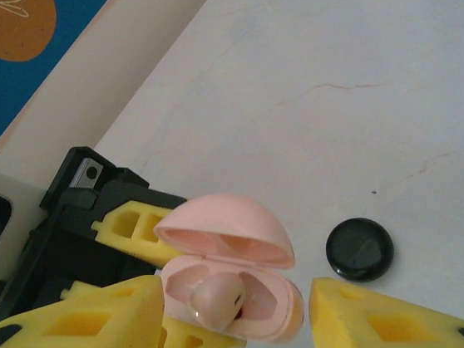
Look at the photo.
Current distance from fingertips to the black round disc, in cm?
17.7cm
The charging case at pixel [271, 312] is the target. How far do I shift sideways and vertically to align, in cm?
right 1.0cm and down 0.4cm
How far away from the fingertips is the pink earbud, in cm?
0.8cm
